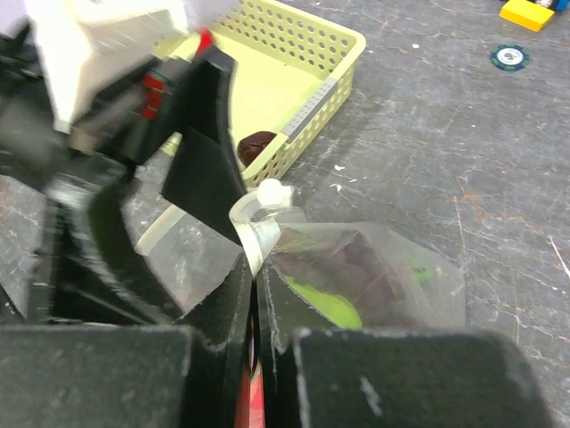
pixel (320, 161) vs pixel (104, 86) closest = Pixel (104, 86).
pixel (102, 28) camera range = 115 millimetres.
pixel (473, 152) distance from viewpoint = 422 millimetres.
